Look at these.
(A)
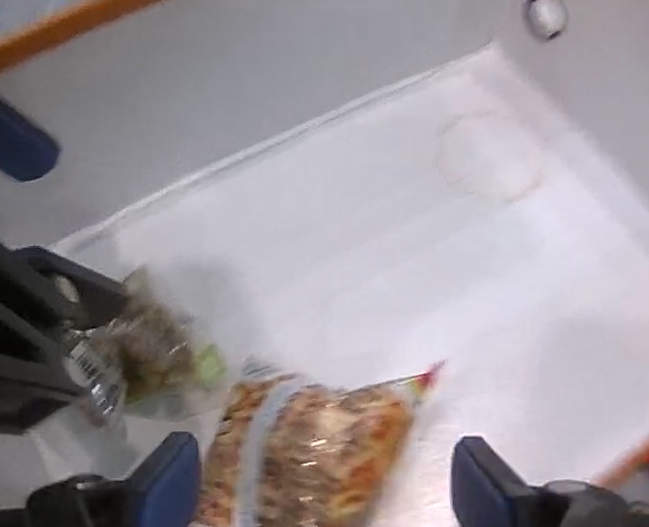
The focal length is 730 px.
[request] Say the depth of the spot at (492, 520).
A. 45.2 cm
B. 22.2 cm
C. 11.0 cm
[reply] C. 11.0 cm
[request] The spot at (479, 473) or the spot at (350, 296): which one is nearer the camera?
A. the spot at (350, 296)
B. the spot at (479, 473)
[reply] B. the spot at (479, 473)
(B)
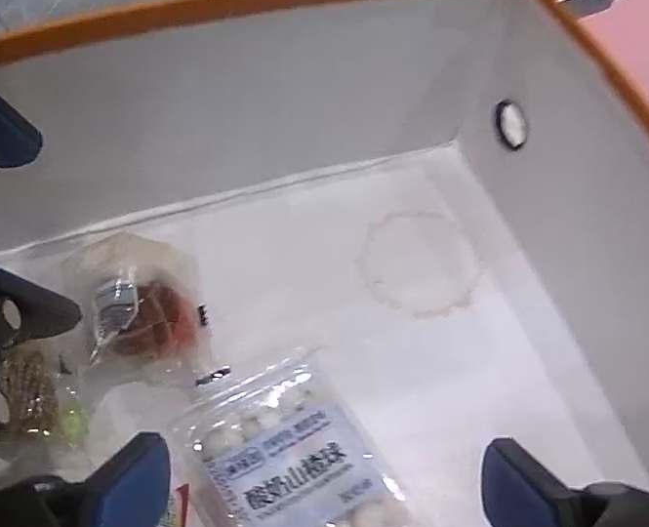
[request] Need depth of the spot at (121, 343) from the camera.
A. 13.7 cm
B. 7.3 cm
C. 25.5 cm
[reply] C. 25.5 cm
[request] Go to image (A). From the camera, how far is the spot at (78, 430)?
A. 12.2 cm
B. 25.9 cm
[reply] B. 25.9 cm
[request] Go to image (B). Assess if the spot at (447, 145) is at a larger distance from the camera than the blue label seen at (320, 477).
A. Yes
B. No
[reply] A. Yes
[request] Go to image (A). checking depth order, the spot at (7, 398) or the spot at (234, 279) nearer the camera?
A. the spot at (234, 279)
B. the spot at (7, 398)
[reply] B. the spot at (7, 398)
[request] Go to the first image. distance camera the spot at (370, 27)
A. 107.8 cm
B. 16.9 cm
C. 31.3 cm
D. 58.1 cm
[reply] C. 31.3 cm
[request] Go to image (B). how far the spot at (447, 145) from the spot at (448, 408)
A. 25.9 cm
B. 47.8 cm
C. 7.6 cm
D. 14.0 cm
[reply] D. 14.0 cm
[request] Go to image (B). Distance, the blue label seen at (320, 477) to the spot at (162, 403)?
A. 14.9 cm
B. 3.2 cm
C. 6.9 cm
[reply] C. 6.9 cm
